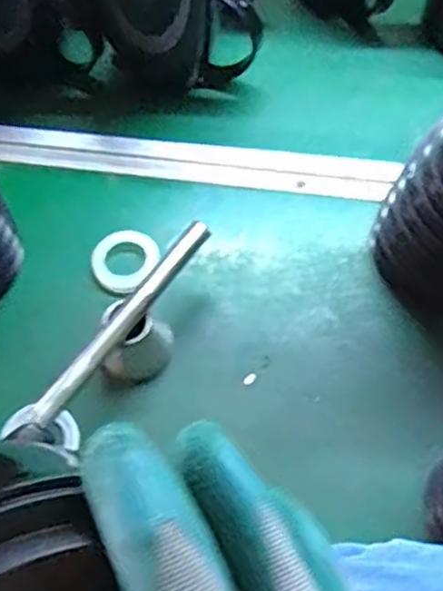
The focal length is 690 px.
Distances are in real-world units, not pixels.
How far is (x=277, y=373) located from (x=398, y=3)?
418 mm

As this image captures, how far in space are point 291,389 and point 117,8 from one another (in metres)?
0.389

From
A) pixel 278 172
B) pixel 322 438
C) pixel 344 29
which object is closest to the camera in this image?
pixel 322 438

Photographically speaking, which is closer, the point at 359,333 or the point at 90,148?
the point at 359,333

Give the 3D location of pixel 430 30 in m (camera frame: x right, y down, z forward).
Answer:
(0.227, -0.287, 0.742)

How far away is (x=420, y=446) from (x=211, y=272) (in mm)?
225

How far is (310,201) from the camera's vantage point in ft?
2.135

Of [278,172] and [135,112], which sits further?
[135,112]

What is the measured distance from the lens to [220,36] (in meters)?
0.660

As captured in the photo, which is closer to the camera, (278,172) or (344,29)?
(278,172)

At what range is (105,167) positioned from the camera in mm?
668

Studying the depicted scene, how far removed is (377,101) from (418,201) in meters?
0.230

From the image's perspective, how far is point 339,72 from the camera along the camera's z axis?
724 millimetres

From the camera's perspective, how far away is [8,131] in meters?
0.693

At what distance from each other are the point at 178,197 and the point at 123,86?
16.0cm

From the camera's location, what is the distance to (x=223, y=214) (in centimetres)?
64.9

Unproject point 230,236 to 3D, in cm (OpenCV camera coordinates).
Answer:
(0.8, -5.4, 63.3)

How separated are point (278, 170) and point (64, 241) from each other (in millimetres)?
220

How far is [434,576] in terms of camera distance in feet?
1.259

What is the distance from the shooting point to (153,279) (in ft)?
1.782

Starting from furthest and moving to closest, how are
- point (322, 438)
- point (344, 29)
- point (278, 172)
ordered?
1. point (344, 29)
2. point (278, 172)
3. point (322, 438)

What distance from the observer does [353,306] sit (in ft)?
1.957

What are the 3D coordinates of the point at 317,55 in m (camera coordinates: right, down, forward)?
(0.101, -0.254, 0.724)
